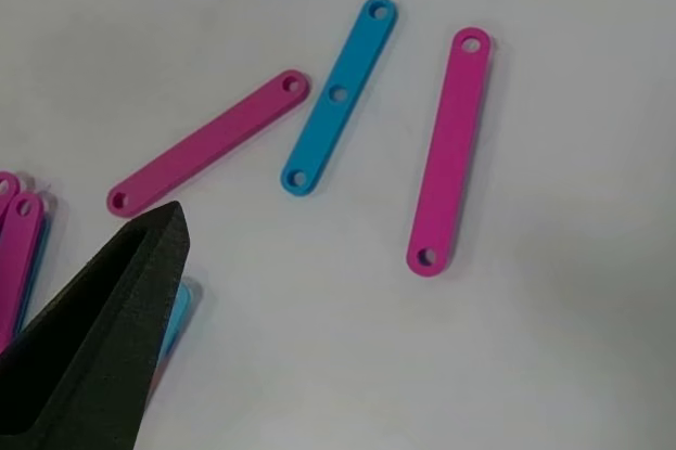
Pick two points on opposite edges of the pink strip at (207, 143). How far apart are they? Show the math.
Actual size ≈ 13.2 cm
Opposite edges: (109, 211), (306, 77)
Apparent size = √((306 - 109)² + (211 - 77)²) = 238 px
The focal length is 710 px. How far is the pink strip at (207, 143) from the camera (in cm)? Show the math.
Depth = focal length · actual size / apparent size = 710 · 13.2 / 238 = 39.4 cm
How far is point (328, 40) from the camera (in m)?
0.39
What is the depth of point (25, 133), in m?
0.41
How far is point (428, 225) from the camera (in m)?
0.35
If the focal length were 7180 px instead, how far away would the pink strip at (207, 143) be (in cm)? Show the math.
Depth = focal length · actual size / apparent size = 7180 · 13.2 / 238 = 398.2 cm
